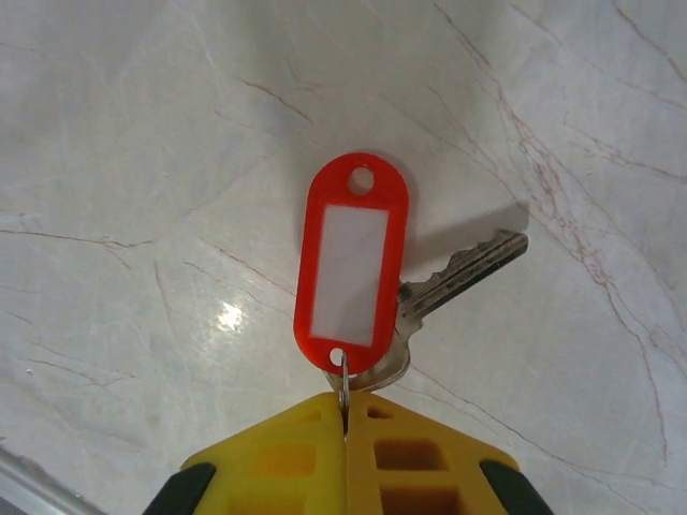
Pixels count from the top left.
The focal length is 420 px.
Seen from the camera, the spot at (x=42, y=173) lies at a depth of 4.2 in.
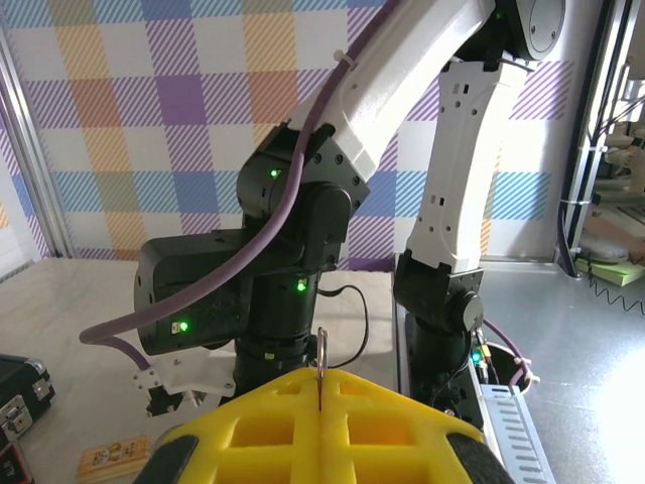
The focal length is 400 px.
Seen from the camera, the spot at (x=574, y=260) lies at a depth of 26.6 in.
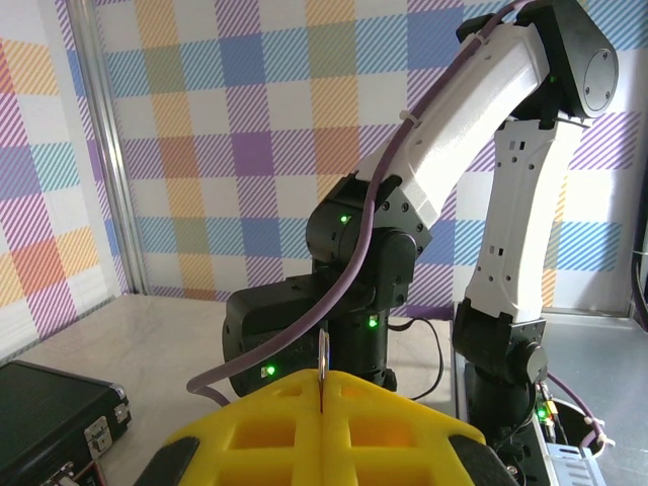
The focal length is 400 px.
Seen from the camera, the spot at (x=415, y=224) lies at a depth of 11.1 in.
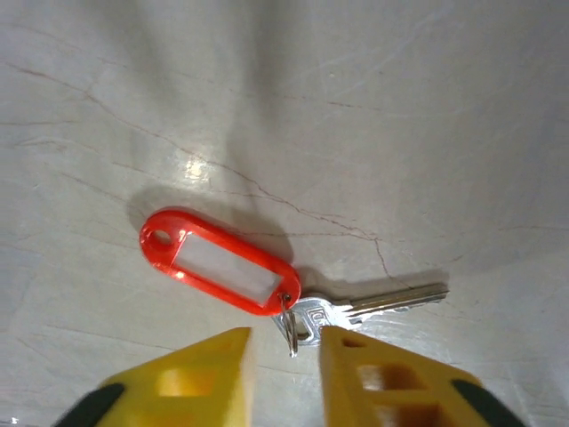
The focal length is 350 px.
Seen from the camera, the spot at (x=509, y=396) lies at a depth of 5.2 in.
